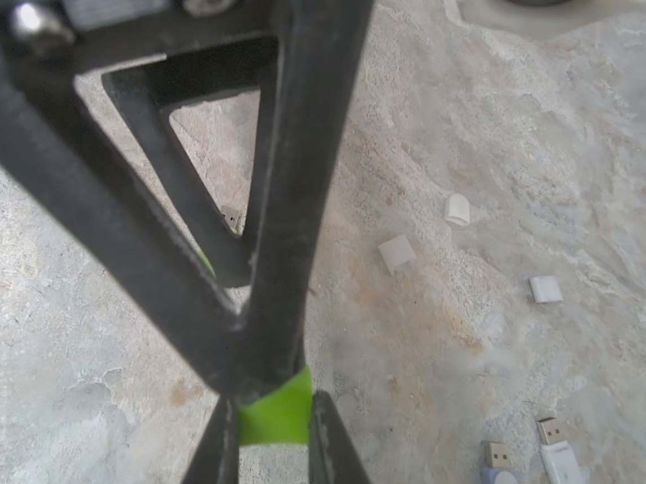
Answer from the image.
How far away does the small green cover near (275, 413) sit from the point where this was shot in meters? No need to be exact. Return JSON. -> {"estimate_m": 0.08}
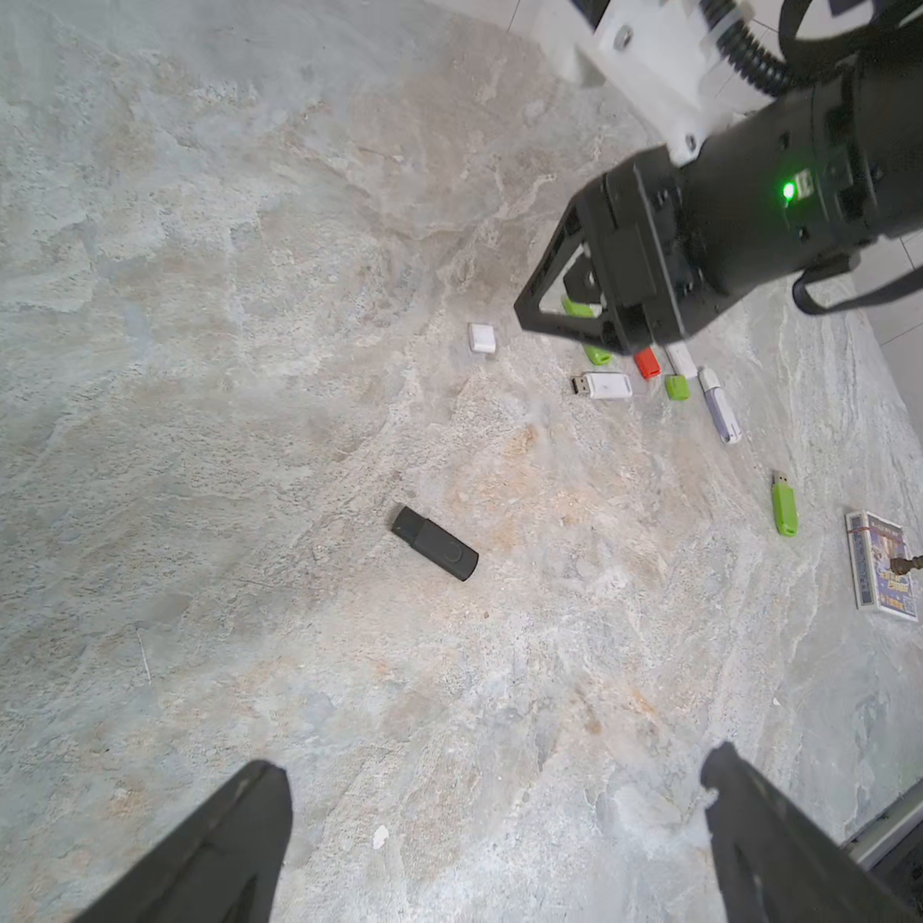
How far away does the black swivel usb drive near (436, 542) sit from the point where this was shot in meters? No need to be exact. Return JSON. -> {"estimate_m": 0.30}
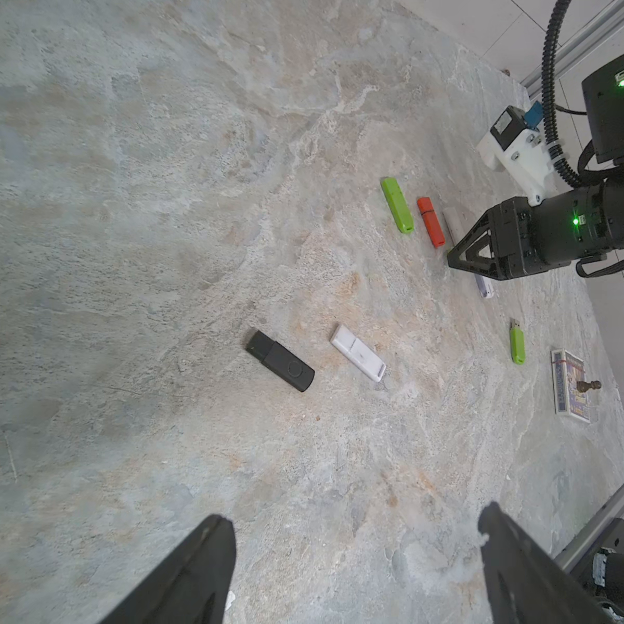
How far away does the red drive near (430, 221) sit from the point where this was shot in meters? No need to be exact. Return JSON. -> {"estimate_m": 0.39}
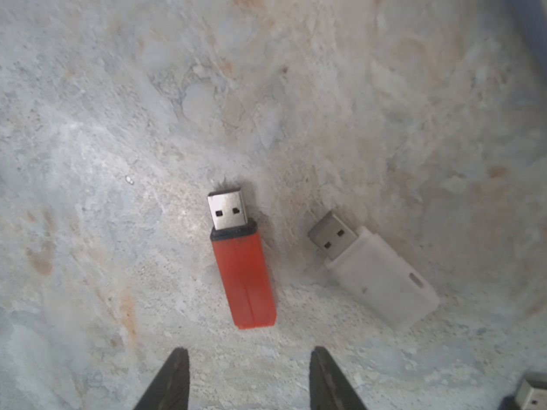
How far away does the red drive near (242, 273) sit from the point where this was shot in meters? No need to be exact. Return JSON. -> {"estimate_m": 0.11}
